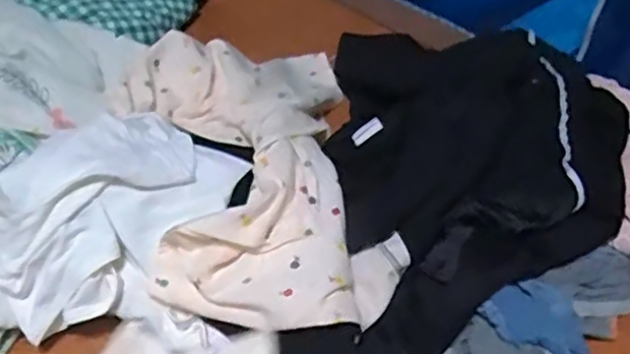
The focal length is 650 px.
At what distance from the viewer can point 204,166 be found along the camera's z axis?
2.351ft

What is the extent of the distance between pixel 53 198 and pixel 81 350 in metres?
0.163

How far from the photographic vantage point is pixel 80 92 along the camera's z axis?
84.5 centimetres

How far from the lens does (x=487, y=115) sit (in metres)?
0.755

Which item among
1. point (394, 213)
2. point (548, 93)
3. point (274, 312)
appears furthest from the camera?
point (548, 93)

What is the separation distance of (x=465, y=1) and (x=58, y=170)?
96.0 centimetres

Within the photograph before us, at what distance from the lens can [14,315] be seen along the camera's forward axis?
646 millimetres

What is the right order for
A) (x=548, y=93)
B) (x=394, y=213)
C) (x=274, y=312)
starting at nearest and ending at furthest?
(x=274, y=312), (x=394, y=213), (x=548, y=93)

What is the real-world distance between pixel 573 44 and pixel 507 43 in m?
0.451

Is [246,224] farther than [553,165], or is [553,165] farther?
[553,165]

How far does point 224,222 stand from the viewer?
0.641 meters

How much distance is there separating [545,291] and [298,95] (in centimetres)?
38.9

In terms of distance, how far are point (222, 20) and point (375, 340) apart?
2.143ft

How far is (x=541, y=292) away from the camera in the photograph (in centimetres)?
67.8

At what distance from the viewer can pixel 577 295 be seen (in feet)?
2.263

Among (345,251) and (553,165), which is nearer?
(345,251)

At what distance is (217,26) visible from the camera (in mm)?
1088

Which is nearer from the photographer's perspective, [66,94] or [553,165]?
[553,165]

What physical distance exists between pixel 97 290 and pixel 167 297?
6.9 centimetres

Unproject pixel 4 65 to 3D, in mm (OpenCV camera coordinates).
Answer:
(-365, -131, 770)

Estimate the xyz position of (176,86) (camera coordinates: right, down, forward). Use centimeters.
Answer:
(-18.2, -11.8, 85.7)

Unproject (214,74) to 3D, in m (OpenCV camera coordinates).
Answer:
(-0.131, -0.134, 0.860)

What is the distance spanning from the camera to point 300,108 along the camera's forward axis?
0.840 metres
